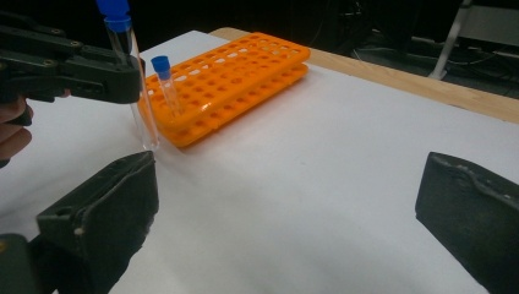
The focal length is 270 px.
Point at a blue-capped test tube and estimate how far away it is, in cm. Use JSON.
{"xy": [159, 61], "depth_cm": 25.0}
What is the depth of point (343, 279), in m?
0.201
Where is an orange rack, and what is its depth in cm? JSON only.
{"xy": [235, 76], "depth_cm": 34.8}
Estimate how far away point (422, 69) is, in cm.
161.1
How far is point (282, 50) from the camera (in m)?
0.395
